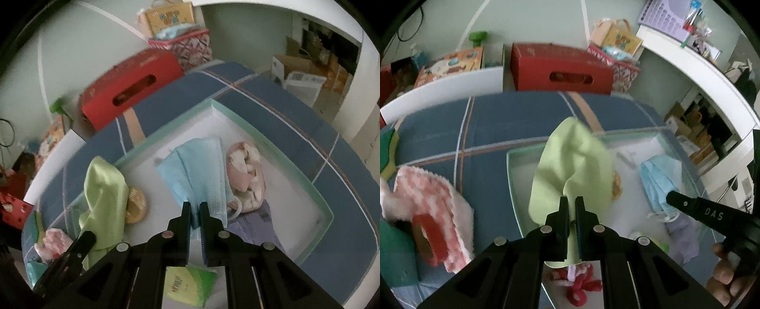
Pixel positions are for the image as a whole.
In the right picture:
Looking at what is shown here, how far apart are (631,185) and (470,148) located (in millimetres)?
238

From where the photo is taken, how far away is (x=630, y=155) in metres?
0.237

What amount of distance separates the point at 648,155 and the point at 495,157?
26.0 centimetres

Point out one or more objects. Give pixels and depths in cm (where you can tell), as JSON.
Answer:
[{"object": "clear tray", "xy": [513, 171]}, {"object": "pink-and-white fluffy cloth", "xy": [427, 190]}, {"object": "red box", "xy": [555, 68], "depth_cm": 34.6}, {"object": "bed", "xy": [439, 123]}, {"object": "light green cloth", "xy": [570, 166], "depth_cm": 15.7}, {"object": "red tape roll", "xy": [431, 240]}]

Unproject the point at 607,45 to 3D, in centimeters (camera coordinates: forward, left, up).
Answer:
(44.7, -15.9, 49.2)

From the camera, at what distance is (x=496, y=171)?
0.162 m

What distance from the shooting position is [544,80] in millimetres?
352

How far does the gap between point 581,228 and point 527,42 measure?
2.088 ft

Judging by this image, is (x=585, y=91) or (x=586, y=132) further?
(x=585, y=91)

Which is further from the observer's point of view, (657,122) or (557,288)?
(657,122)

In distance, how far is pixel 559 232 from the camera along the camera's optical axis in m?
0.080

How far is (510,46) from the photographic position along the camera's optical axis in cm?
40.2

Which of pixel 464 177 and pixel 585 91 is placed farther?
pixel 585 91

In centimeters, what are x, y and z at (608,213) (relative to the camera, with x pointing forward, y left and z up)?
(16.9, -4.8, -6.2)

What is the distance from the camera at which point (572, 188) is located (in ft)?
0.430

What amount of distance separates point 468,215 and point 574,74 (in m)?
0.437

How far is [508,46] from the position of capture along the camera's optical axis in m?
0.401

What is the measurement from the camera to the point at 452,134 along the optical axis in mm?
170
